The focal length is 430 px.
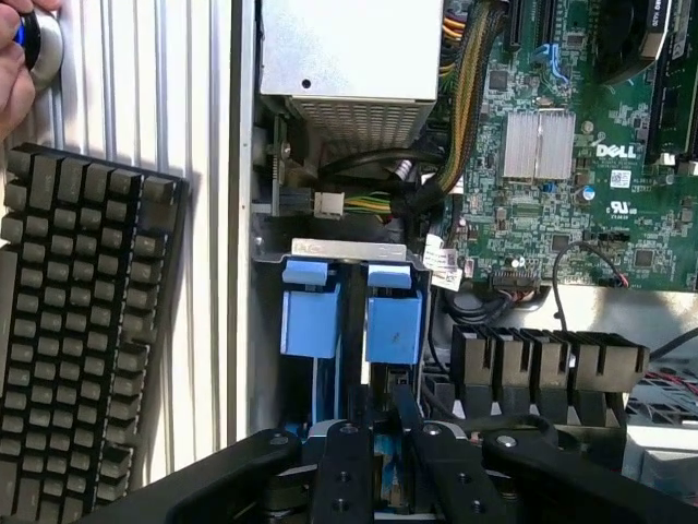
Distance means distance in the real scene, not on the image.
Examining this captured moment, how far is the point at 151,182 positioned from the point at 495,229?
0.795 ft

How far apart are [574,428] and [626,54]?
20.5 centimetres

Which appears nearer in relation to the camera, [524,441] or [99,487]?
[524,441]

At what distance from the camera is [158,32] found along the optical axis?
31.7cm

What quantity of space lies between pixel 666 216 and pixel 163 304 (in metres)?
0.36

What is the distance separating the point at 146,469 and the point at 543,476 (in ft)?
1.21

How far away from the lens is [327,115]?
0.18 m

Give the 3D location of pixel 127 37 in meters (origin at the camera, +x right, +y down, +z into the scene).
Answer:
(-0.166, -0.172, 0.318)

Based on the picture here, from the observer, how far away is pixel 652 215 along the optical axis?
29.2 centimetres

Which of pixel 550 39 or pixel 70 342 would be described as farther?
pixel 70 342

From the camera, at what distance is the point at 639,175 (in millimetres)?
289

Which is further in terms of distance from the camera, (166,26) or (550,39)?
(166,26)

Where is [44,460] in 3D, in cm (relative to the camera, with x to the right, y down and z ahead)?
(-23.7, 15.0, 33.0)

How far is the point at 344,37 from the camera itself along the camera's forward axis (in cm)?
14.8

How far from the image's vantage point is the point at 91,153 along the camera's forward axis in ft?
1.08

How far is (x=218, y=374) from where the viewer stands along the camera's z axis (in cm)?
35.0

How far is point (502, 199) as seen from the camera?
0.29 meters

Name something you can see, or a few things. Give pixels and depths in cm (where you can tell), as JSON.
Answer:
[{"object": "keyboard", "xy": [75, 349], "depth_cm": 31.3}, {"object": "disk", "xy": [385, 467]}]
